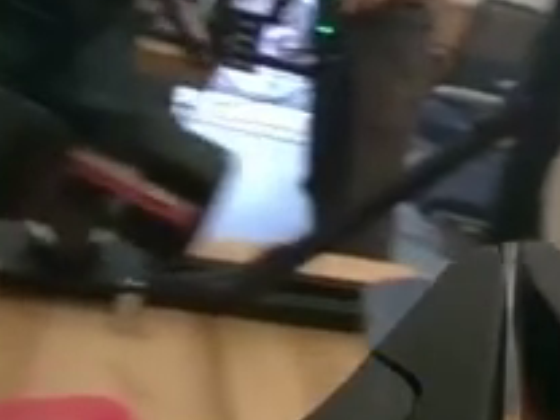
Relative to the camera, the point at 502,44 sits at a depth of 3.933 m.
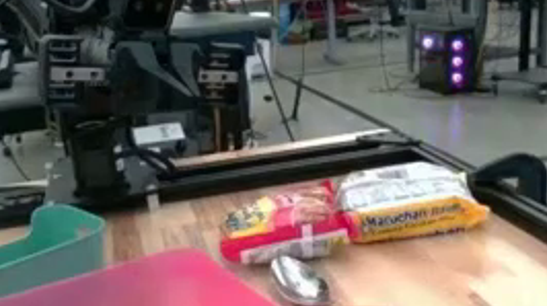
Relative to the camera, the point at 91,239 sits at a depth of 0.508 m.
